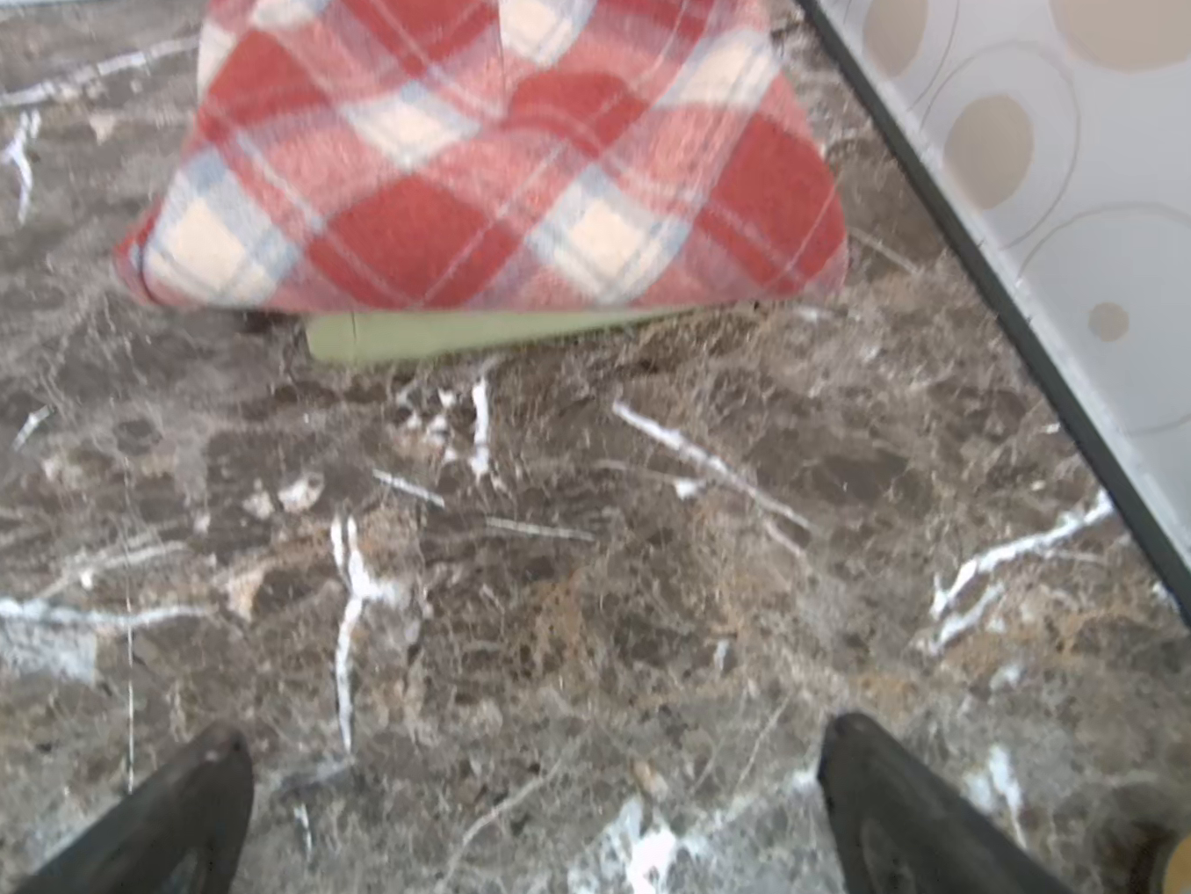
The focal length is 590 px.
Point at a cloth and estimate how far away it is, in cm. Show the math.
Pixel: (501, 116)
Opposite edges: (199, 105), (794, 97)
Size in pixels = sqrt((794 - 199)^2 + (105 - 97)^2) = 595 px
Actual size ≈ 21.1 cm
Depth = focal length * actual size / size in pixels = 590 * 21.1 / 595 = 20.9 cm
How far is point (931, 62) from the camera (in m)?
0.36
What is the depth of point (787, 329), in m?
0.26
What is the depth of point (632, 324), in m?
0.26
